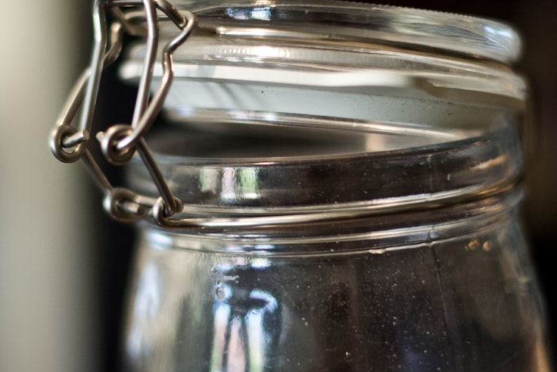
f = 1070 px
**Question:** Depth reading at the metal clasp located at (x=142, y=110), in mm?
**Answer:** 234 millimeters

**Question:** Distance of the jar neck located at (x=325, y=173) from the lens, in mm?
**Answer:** 247 millimeters

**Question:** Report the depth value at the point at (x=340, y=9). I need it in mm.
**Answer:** 244 millimeters

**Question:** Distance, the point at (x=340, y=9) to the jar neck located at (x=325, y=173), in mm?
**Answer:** 37 millimeters

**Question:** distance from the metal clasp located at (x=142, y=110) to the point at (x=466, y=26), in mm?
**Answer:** 80 millimeters

